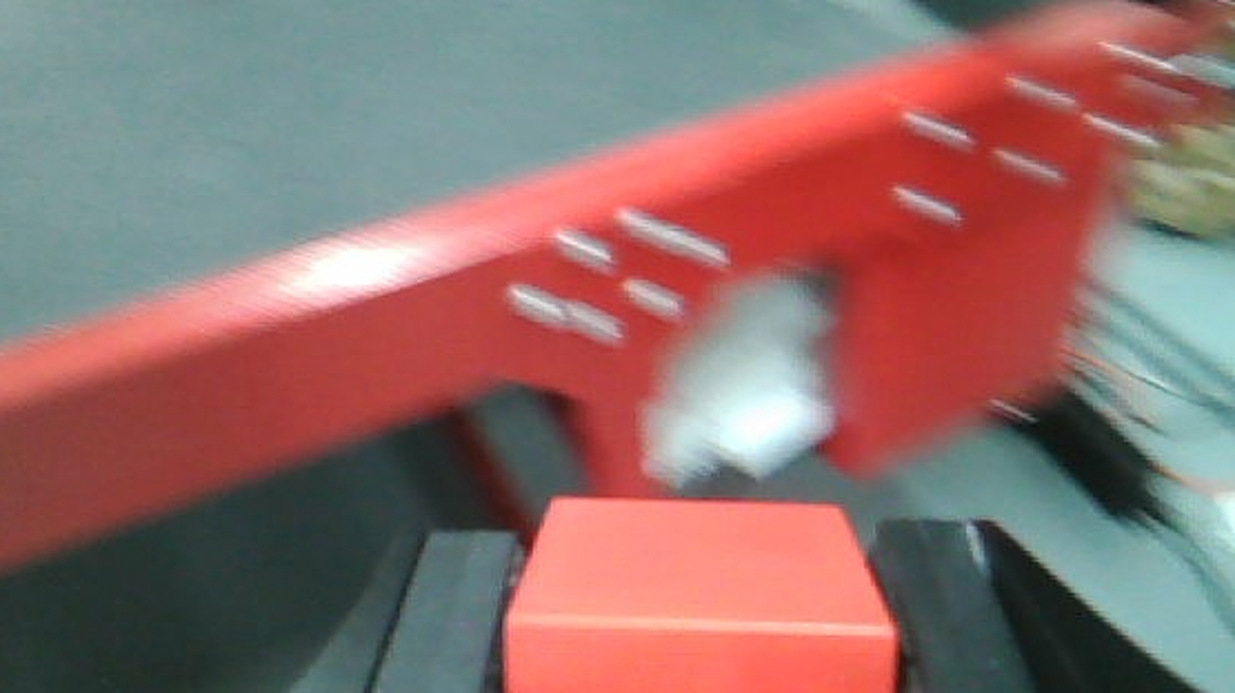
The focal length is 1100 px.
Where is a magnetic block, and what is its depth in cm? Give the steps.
Location: (700, 647)
Edge pixels: (507, 685), (894, 685)
Apparent span = 894 - 507 = 387 px
Actual span ≈ 3.4 cm
Depth = focal length × actual span / apparent span = 1100 × 3.4 / 387 = 9.7 cm
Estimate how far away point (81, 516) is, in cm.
53.4
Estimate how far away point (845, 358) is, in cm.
85.9
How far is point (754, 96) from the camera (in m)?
0.65
